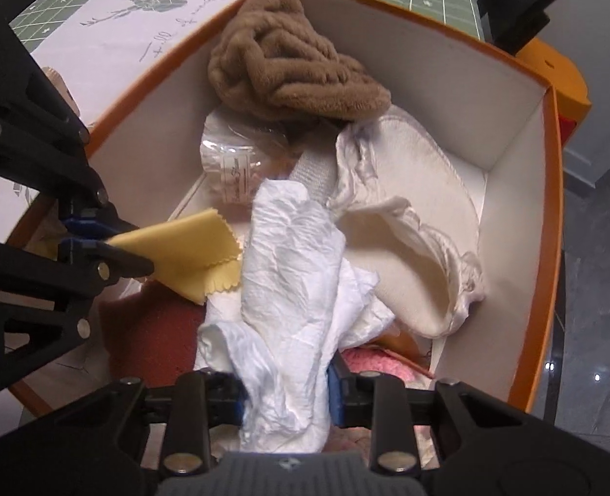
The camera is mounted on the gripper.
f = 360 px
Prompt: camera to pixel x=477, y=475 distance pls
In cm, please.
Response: 4.8

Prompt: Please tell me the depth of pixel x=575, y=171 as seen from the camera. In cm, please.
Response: 116.4

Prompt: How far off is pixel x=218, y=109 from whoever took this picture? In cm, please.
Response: 21.4

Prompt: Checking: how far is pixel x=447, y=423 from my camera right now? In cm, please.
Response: 7.0

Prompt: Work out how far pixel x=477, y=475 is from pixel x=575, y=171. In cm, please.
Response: 158.9

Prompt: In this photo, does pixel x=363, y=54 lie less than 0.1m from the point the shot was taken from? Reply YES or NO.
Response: NO

